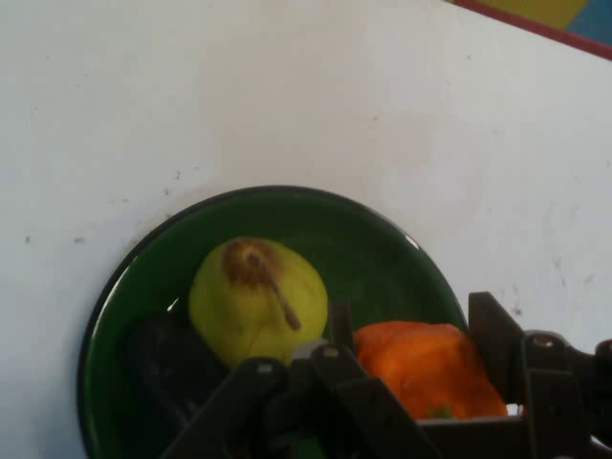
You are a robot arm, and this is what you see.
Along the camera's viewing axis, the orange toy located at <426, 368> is 16 cm out.
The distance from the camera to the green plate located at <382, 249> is 37 cm.
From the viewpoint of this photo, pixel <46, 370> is 34 cm away.
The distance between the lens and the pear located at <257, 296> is 29 cm.
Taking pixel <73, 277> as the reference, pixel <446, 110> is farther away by 8 cm.
